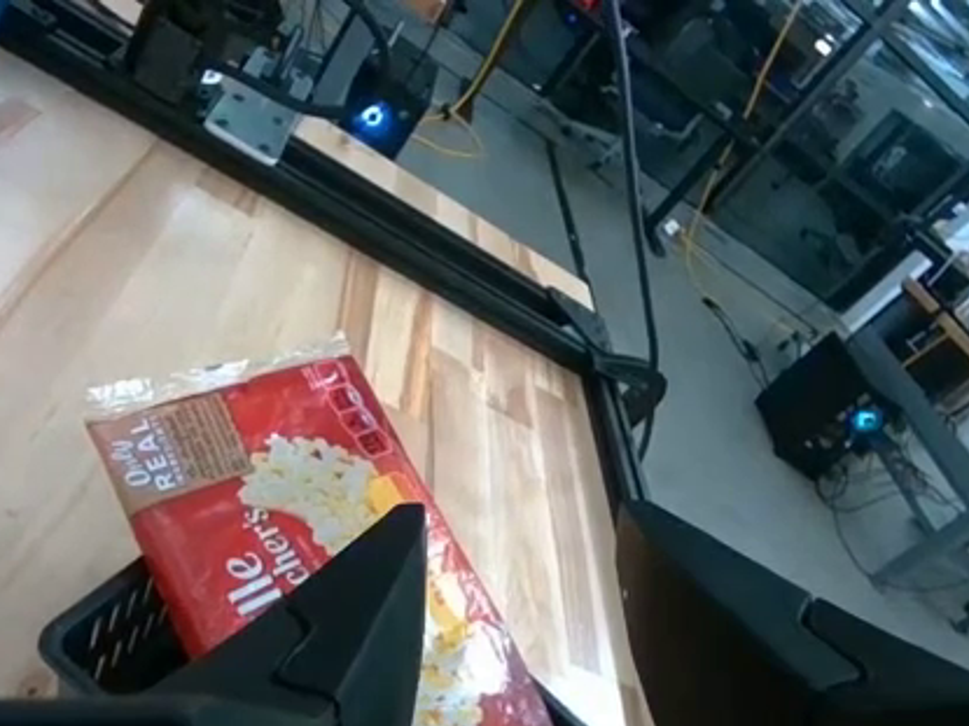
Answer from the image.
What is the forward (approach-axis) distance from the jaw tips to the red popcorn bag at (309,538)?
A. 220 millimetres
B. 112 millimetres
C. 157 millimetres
B.
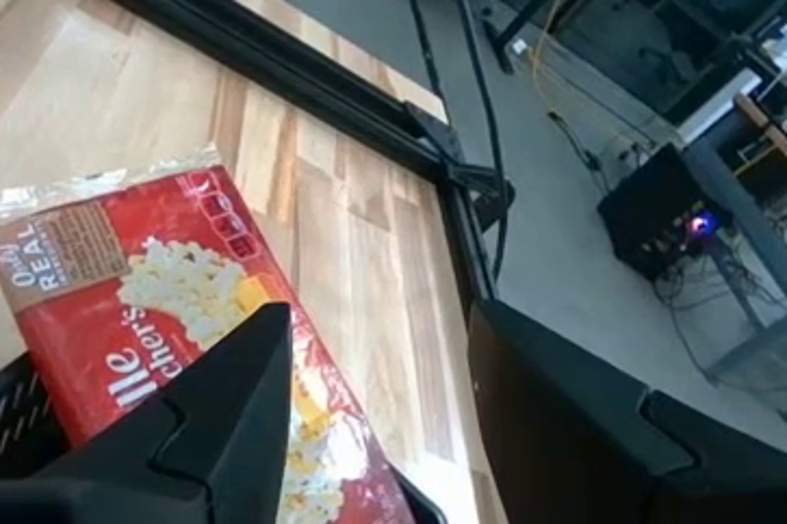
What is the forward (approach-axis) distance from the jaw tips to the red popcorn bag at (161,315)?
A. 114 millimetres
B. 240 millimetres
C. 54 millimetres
A.
